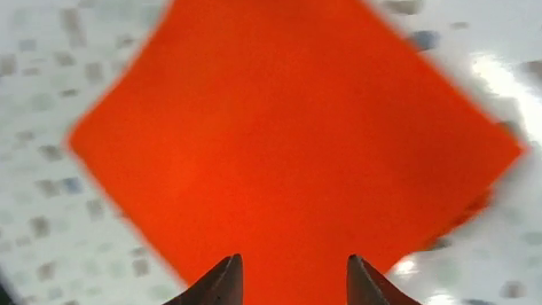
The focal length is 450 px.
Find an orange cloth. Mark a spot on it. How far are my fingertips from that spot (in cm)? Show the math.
Where the fingertips would meet: pixel (293, 266), depth ≈ 14.9 cm
Orange cloth: pixel (277, 131), depth ≈ 28.2 cm
Ahead = object depth - fingertip depth = 28.2 - 14.9 = 13.3 cm
Right of the fingertips ≈ -1.1 cm
Down from the fingertips ≈ -6.8 cm
Straight-line distance = sqrt(ahead^2 + right^2 + down^2) = sqrt(13.3^2 + (-1.1)^2 + (-6.8)^2) = 15.0 cm
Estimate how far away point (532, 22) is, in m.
0.226
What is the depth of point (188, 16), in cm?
29.1
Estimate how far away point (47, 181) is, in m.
0.378
